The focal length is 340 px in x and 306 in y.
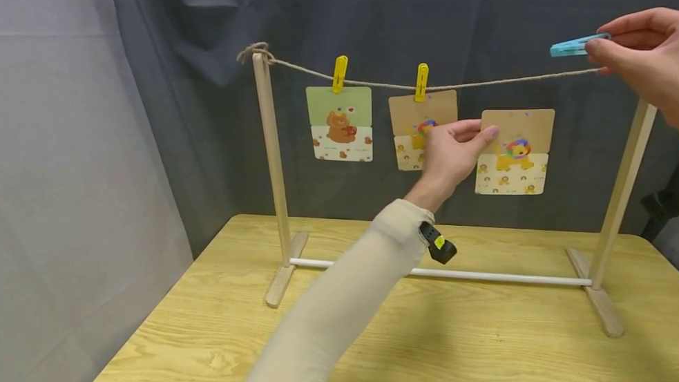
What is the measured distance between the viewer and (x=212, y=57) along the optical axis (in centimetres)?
63.6

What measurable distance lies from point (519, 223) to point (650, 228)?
30.2cm

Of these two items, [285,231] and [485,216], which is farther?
[485,216]

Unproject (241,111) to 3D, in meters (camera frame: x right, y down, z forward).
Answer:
(-0.212, -0.193, 0.752)

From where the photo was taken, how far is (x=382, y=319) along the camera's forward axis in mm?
585

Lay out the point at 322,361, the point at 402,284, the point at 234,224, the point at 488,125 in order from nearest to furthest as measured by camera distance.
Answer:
the point at 322,361
the point at 488,125
the point at 402,284
the point at 234,224

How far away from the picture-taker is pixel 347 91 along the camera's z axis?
0.49 metres

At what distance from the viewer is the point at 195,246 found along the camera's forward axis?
800 mm

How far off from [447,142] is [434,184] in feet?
0.22

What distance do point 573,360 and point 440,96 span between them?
47.9cm

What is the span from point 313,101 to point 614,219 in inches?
20.47

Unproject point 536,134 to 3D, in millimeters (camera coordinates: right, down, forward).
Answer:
(267, -85, 435)

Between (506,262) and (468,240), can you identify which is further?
(468,240)

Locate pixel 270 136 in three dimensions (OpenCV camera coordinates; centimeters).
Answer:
(-11.0, -9.7, 55.3)

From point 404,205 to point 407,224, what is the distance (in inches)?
1.13

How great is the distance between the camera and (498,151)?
0.45m

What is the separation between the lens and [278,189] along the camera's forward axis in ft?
2.02

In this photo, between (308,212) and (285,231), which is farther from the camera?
(308,212)

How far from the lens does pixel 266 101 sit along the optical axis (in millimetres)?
521

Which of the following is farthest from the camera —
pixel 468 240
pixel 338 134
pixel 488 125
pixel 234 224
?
pixel 234 224

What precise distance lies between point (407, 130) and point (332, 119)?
0.383 feet

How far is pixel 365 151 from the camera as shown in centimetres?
54.2

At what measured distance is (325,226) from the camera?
84.5cm
